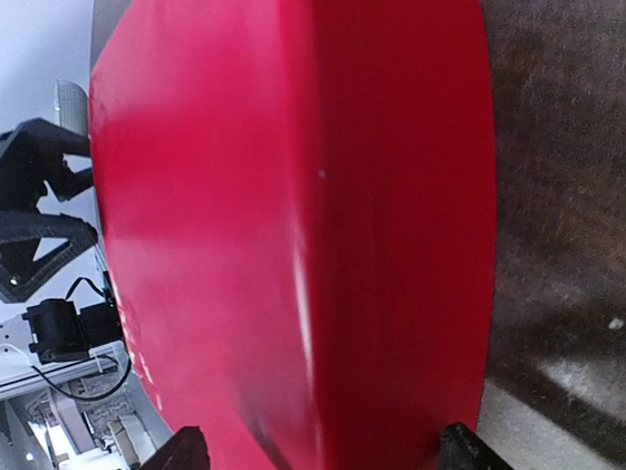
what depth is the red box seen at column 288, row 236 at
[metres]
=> 0.060 m from the camera.
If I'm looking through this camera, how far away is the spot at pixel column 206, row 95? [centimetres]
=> 7.2 cm or so.
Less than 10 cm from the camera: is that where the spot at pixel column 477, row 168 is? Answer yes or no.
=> Yes
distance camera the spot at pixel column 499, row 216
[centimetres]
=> 9.3 cm or so.
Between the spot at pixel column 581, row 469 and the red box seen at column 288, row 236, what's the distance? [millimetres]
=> 111 mm or so.
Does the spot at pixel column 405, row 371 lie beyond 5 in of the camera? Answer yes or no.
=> No
